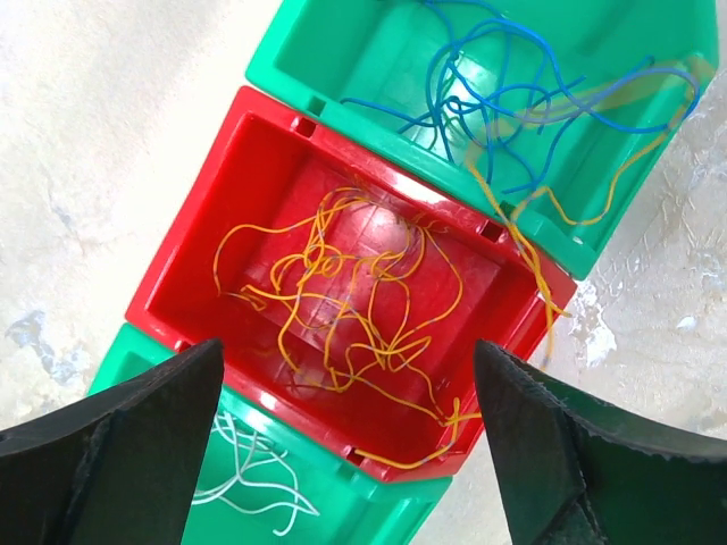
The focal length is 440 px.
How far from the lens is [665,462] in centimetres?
5.4

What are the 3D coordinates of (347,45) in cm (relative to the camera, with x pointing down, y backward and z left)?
(-12.2, -23.3, 1.3)

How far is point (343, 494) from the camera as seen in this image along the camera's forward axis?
274mm

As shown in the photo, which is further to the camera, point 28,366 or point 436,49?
point 28,366

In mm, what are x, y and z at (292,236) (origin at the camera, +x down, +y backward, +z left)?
(-24, -266, 47)

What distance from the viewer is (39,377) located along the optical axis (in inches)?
11.80

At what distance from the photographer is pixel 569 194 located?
0.233 m

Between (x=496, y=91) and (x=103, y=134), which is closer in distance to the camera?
(x=496, y=91)

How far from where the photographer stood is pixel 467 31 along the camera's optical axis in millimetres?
245

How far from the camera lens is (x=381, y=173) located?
182 millimetres

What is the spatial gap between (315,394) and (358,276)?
7.8 cm

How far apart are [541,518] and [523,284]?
0.146 metres

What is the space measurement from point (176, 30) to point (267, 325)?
19.1 cm

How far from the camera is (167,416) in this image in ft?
0.351

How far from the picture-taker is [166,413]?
0.348ft

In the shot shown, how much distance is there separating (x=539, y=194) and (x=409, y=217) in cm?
7.2

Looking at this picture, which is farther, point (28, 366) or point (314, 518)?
point (28, 366)

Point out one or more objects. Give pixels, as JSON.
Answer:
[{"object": "orange-yellow cables", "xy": [352, 295]}, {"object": "blue cables", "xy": [500, 91]}, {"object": "white cables", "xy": [256, 477]}]
